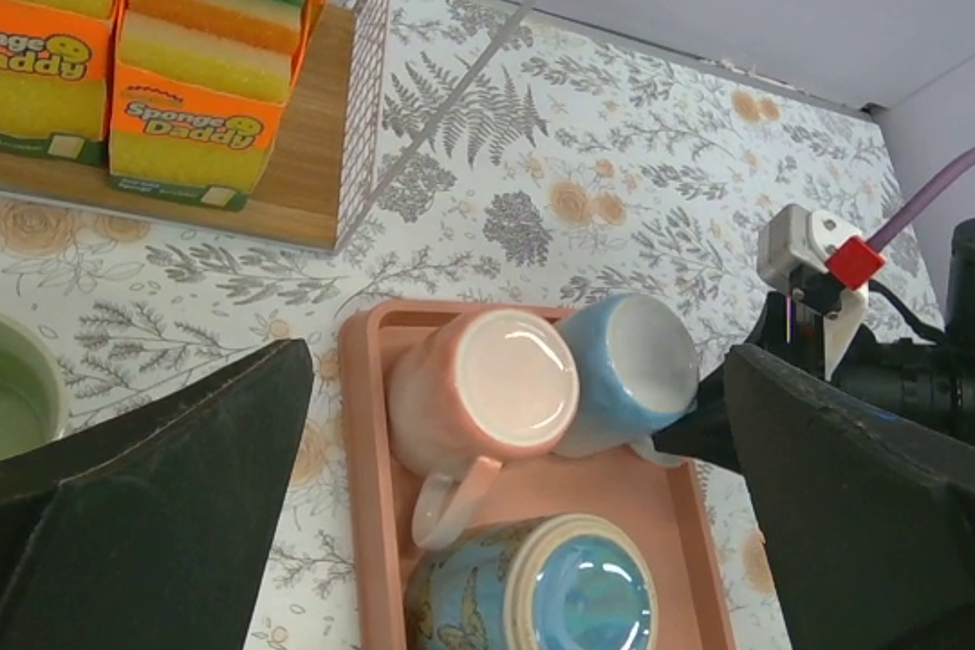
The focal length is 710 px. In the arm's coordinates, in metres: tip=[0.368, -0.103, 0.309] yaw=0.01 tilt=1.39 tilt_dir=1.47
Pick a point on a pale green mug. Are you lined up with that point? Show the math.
Pale green mug: pixel (13, 392)
Spot straight below the gripper: (235, 525)
Offset right in the picture ≈ -0.114 m
Offset up in the picture ≈ 0.050 m
Picture right, in the arm's axes = (cos(yaw), sin(yaw)) = (cos(0.01), sin(0.01)) = (1.000, 0.010)
Picture up, in the arm's axes = (-sin(yaw), cos(yaw)) = (-0.010, 1.000)
Move = offset right × picture right + offset up × picture up = -0.114 × (1.000, 0.010) + 0.050 × (-0.010, 1.000) = (-0.115, 0.049) m
New position = tip + move = (0.368, -0.103) + (-0.115, 0.049) = (0.253, -0.054) m
Distance to move = √((-0.115)² + 0.049²) = 0.125 m
Lined up (within 0.02 m)? 0.125 ≥ 0.02, so no
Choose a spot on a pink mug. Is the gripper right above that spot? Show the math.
Pink mug: pixel (482, 398)
Spot straight below the gripper: (235, 525)
Offset right in the picture ≈ 0.086 m
Offset up in the picture ≈ 0.054 m
Picture right, in the arm's axes = (cos(yaw), sin(yaw)) = (cos(0.01), sin(0.01)) = (1.000, 0.010)
Picture up, in the arm's axes = (-sin(yaw), cos(yaw)) = (-0.010, 1.000)
Move = offset right × picture right + offset up × picture up = 0.086 × (1.000, 0.010) + 0.054 × (-0.010, 1.000) = (0.085, 0.055) m
New position = tip + move = (0.368, -0.103) + (0.085, 0.055) = (0.453, -0.048) m
Distance to move = √(0.085² + 0.055²) = 0.101 m
Lined up (within 0.02 m)? 0.101 ≥ 0.02, so no
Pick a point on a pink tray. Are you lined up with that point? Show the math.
Pink tray: pixel (654, 502)
Spot straight below the gripper: (235, 525)
Offset right in the picture ≈ 0.268 m
Offset up in the picture ≈ 0.033 m
Picture right, in the arm's axes = (cos(yaw), sin(yaw)) = (cos(0.01), sin(0.01)) = (1.000, 0.010)
Picture up, in the arm's axes = (-sin(yaw), cos(yaw)) = (-0.010, 1.000)
Move = offset right × picture right + offset up × picture up = 0.268 × (1.000, 0.010) + 0.033 × (-0.010, 1.000) = (0.268, 0.036) m
New position = tip + move = (0.368, -0.103) + (0.268, 0.036) = (0.636, -0.067) m
Distance to move = √(0.268² + 0.036²) = 0.270 m
Lined up (within 0.02 m)? 0.270 ≥ 0.02, so no
